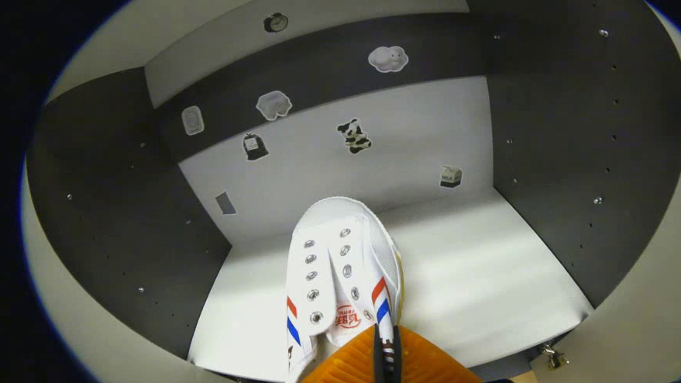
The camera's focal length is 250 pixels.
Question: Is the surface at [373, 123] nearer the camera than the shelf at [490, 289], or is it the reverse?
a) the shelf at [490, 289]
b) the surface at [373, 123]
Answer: a

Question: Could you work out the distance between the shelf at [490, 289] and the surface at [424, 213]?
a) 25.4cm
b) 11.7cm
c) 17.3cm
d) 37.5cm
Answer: c

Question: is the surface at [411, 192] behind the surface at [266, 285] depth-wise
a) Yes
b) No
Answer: a

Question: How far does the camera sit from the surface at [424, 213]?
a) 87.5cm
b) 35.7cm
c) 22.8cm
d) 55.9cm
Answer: b

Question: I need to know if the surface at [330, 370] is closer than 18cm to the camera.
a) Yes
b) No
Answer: a

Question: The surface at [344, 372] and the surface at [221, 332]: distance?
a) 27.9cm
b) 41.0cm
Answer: a

